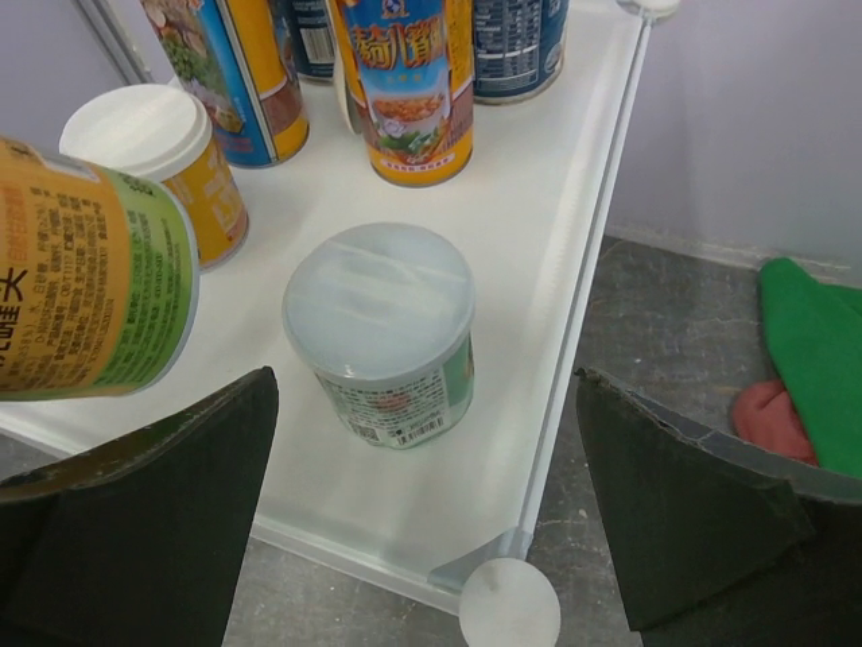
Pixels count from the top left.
The lateral shift required before the jaws line up with the tall colourful can near (222, 68) is 10.2 cm left.
Horizontally, the short pale-green-labelled can near (380, 330) is offset from the gripper to the left.
The approach depth from the fingertips to the white-lidded yellow can near (148, 148) is about 12.1 cm.
From the fingertips, the distance to the tall orange-labelled can near (404, 81) comes to 16.3 cm.
The arm's lateral step to align the jaws with the white-lidded yellow can near (148, 148) is 12.0 cm left.
